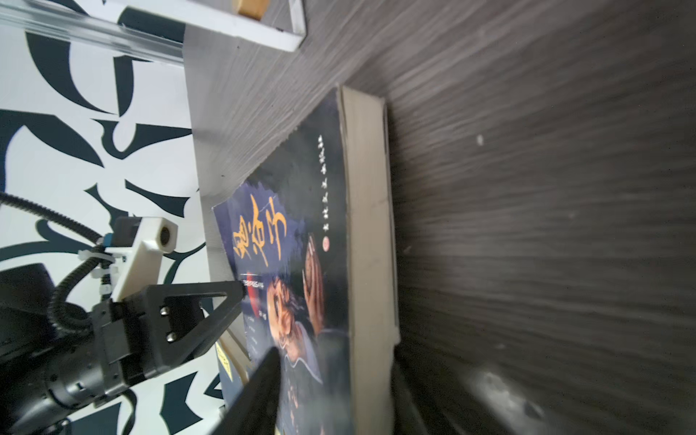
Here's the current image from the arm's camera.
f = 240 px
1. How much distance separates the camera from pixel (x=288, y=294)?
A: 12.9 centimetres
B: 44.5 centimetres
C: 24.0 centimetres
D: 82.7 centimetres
A
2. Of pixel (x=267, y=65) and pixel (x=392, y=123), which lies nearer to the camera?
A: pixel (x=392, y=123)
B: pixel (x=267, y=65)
A
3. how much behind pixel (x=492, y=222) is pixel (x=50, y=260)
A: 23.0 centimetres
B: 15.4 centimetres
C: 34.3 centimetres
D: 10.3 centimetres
C
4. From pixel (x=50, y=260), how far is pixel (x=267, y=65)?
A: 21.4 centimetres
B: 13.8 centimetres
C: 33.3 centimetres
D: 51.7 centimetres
D
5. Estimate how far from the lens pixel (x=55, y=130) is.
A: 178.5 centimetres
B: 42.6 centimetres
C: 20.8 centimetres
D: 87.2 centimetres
B
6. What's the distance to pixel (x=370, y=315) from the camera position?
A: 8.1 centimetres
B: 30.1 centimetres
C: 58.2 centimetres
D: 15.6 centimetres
A
